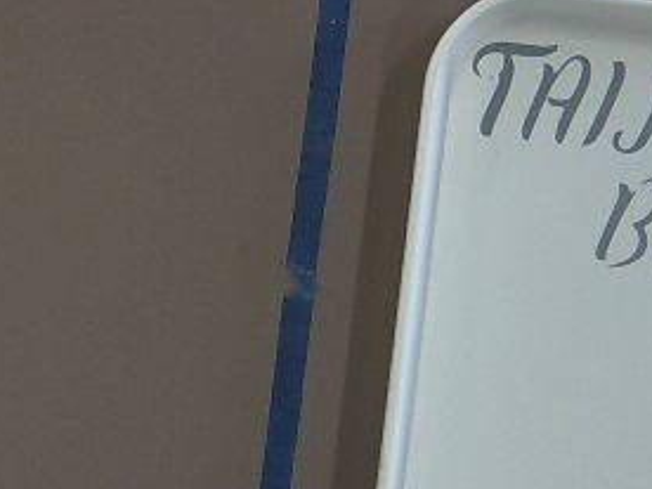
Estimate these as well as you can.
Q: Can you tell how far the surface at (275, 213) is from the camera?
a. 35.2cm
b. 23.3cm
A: a.
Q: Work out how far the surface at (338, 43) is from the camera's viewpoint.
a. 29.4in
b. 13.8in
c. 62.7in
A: b.
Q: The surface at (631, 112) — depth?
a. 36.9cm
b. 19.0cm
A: a.
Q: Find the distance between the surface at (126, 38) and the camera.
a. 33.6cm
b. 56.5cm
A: a.
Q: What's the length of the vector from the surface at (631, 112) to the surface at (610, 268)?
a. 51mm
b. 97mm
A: a.
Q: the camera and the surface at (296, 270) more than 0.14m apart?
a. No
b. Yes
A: b.
